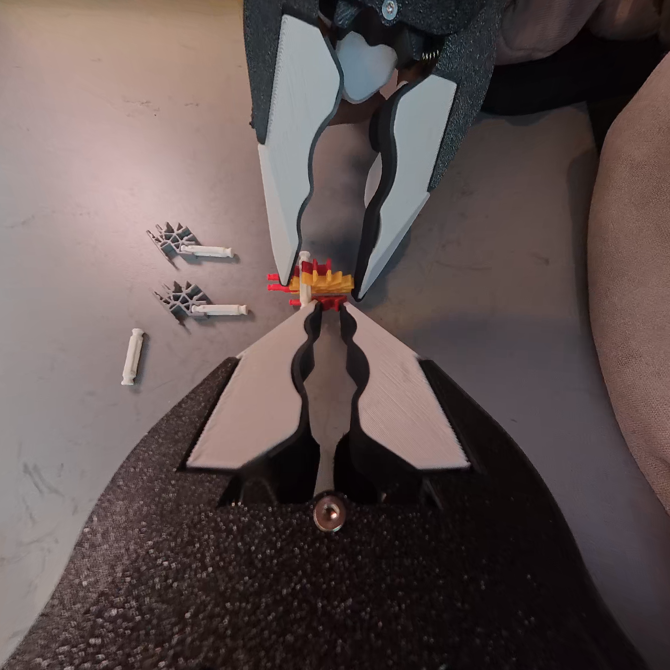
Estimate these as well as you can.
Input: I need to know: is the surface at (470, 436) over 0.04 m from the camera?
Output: Yes.
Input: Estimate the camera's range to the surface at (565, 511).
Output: 0.144 m.
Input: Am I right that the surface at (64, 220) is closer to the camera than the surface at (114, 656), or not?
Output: No.
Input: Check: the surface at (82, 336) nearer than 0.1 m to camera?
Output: No.
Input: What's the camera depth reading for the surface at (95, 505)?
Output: 0.144 m.
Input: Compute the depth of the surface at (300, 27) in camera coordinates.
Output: 0.103 m.
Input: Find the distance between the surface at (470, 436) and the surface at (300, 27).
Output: 0.149 m.
